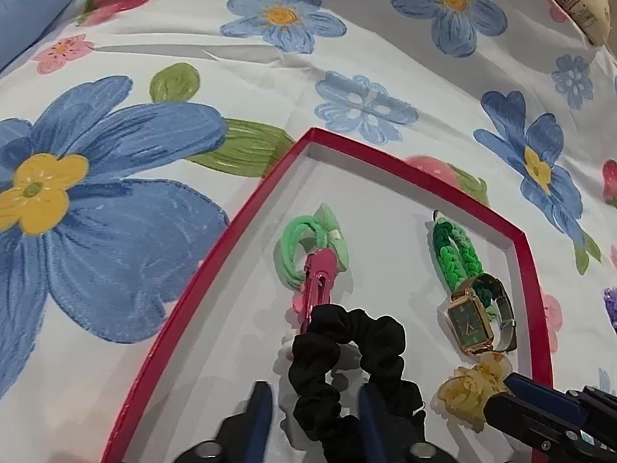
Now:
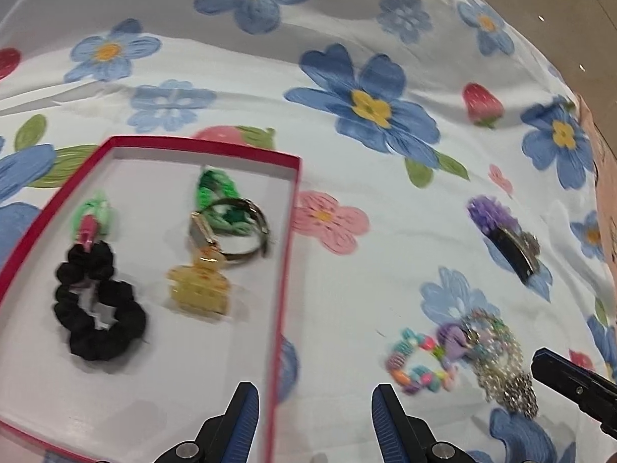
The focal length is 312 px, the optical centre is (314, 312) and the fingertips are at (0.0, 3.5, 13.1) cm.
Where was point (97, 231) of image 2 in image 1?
[333, 275]
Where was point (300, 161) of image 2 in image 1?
[524, 237]
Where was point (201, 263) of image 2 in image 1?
[484, 365]
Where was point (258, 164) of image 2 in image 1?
[481, 224]
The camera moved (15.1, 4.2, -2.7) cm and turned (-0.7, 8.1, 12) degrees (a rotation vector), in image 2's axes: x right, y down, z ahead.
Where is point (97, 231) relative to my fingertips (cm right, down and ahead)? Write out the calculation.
Same point in image 1: (333, 275)
Lens distortion: too large to triangulate
Depth ≈ 19.6 cm
Right of the camera ≈ -17.2 cm
Down from the camera ≈ -6.4 cm
From the fingertips = (right, down, depth) - fingertips = (-17.2, -6.4, 19.6) - (0.0, 3.5, 13.1) = (-17.2, -9.9, 6.5) cm
Between the fingers? no
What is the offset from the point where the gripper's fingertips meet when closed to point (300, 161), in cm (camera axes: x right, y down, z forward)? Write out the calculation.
Same point in image 1: (524, 237)
Lens distortion: too large to triangulate
Depth ≈ 28.0 cm
Right of the camera ≈ -1.4 cm
Down from the camera ≈ -14.8 cm
From the fingertips = (right, down, depth) - fingertips = (-1.4, -14.8, 28.0) - (0.0, 3.5, 13.1) = (-1.4, -18.3, 14.9) cm
Between the fingers? no
